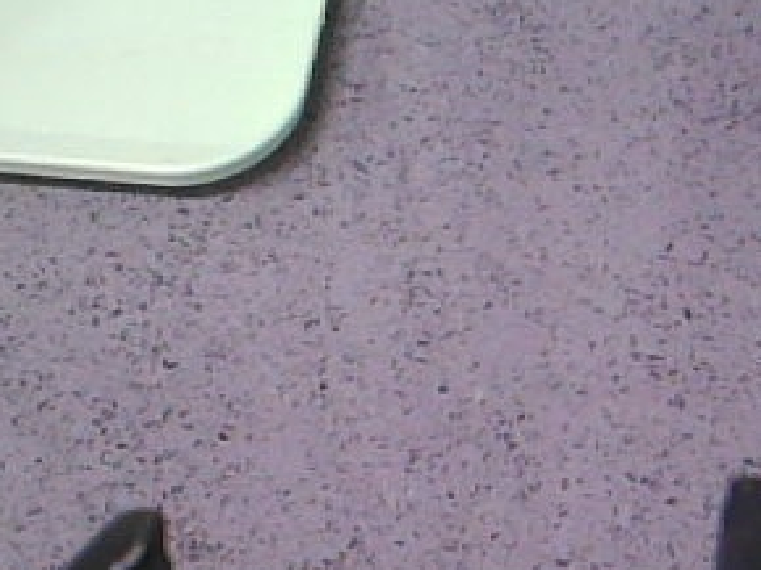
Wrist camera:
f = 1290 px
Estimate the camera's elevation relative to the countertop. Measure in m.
The camera is at 0.288 meters.
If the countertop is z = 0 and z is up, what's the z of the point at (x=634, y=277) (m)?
Its height is 0.000 meters.
